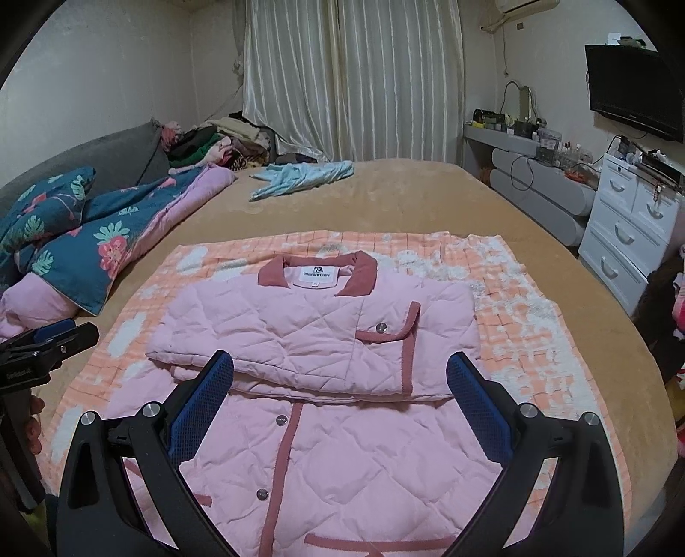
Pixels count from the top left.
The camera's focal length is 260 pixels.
Query: Measure the point at (299, 190) to the point at (369, 474), straight line.
[A] 1059 mm [B] 1805 mm
Result: A
Query: Measure the point at (510, 268) to the point at (428, 358), straight line.
[A] 369 mm [B] 1744 mm [C] 802 mm
Result: A
Query: Measure the point at (162, 306) to the point at (434, 364), straight line.
[A] 576 mm [B] 857 mm
Result: A
Query: depth of the point at (162, 306)
[A] 511 mm [B] 344 mm [C] 232 mm
Result: A
Query: How far does the point at (510, 268) lie from the point of view of this shot?
[A] 310 mm [B] 511 mm
Result: B
Query: How far is the point at (467, 227) from where the picture was taken?
[A] 338 mm [B] 697 mm
Result: B
Query: Which is farther away in this picture, the point at (299, 190) or the point at (369, 474)?
[A] the point at (369, 474) [B] the point at (299, 190)
Result: B
